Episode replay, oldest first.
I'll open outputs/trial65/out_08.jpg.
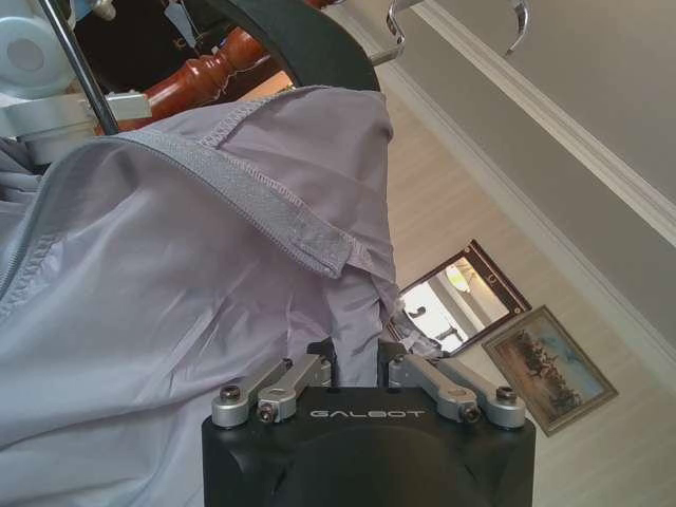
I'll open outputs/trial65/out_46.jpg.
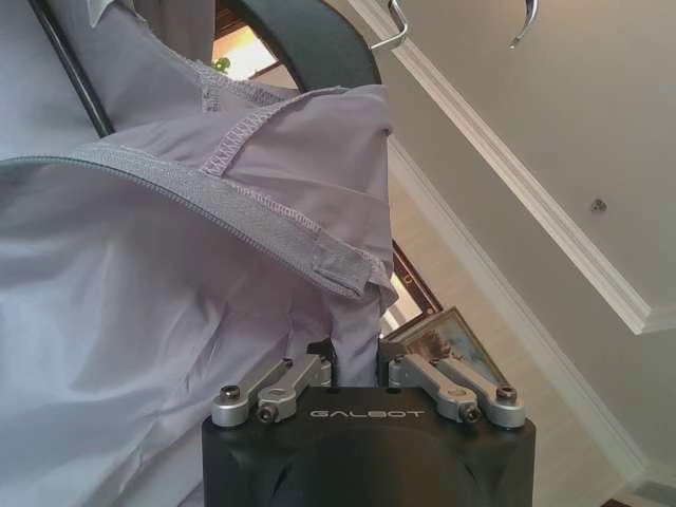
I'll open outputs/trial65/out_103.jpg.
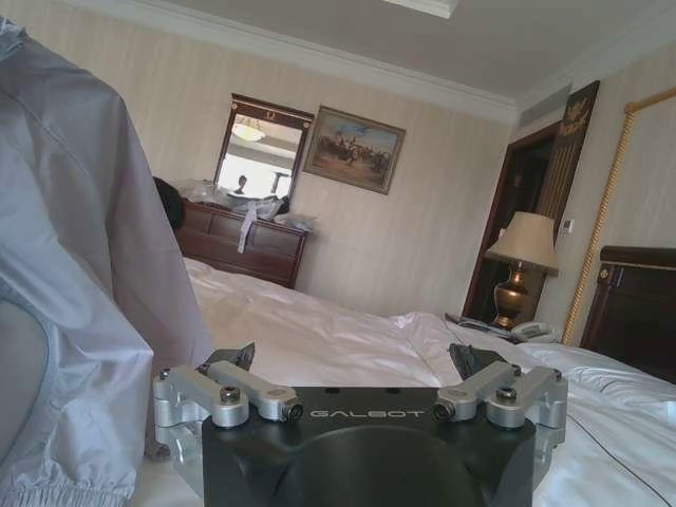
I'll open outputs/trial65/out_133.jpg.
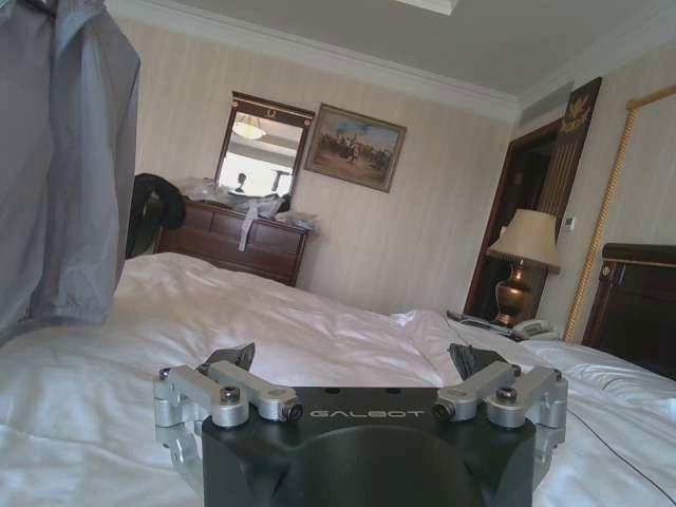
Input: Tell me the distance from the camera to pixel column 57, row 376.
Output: Approximately 0.57 m
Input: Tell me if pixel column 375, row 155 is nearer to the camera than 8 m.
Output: Yep
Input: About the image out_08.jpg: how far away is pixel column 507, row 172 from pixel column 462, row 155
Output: Approximately 0.49 m
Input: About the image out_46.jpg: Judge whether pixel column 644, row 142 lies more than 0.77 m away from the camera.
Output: Yep
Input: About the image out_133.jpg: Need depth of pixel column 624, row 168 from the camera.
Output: Approximately 2.20 m
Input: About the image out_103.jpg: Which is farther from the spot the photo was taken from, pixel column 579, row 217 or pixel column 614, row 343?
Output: Pixel column 579, row 217
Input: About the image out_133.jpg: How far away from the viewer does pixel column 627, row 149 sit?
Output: Approximately 2.21 m
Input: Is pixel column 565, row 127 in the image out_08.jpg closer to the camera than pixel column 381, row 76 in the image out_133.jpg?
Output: Yep
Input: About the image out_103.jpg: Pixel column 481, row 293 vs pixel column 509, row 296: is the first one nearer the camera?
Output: Nope
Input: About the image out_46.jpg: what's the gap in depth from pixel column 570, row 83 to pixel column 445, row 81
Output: Approximately 0.94 m
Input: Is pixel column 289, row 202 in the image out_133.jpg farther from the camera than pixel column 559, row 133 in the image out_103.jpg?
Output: Yep
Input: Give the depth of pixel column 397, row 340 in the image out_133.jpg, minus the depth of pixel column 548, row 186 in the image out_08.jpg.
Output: -1.95 m
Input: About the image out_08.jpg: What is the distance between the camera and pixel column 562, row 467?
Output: Approximately 3.02 m
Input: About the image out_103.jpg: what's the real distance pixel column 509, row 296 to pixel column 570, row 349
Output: Approximately 0.76 m
